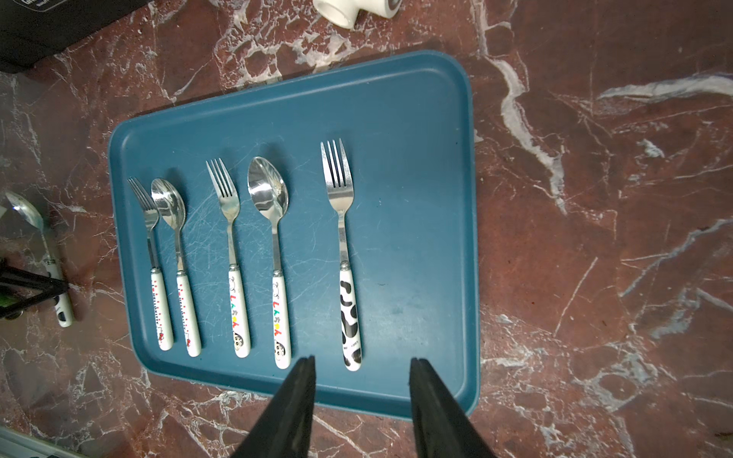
What's the distance to the surface at (x=416, y=327) from the camera position? Use centimetres.
In camera coordinates, the surface at (x=416, y=327) has a depth of 21.2 cm.
What depth does the camera see the surface at (x=81, y=259) at? Use centimetres.
The distance from the camera to the surface at (x=81, y=259) is 34.1 cm.
Do you think the surface at (x=85, y=125) or the surface at (x=455, y=276) is closer to the camera?
Weighing the surface at (x=85, y=125) against the surface at (x=455, y=276) for camera distance, the nearer is the surface at (x=455, y=276).
If you stretched a string from the surface at (x=81, y=259) straight to the surface at (x=416, y=327), how long would it be? Use centimetres.
A straight line from the surface at (x=81, y=259) to the surface at (x=416, y=327) would be 43.9 cm long.
Distance of the surface at (x=197, y=152) from the lens? Use centimetres.
From the viewpoint of this photo, the surface at (x=197, y=152) is 26.2 cm away.
What's the distance from my viewpoint to the surface at (x=600, y=214)? Use centimetres.
The distance from the camera to the surface at (x=600, y=214) comes out to 17.5 cm.
What's the depth to the surface at (x=421, y=229)? Use centimetres.
In camera coordinates, the surface at (x=421, y=229) has a depth of 20.4 cm.
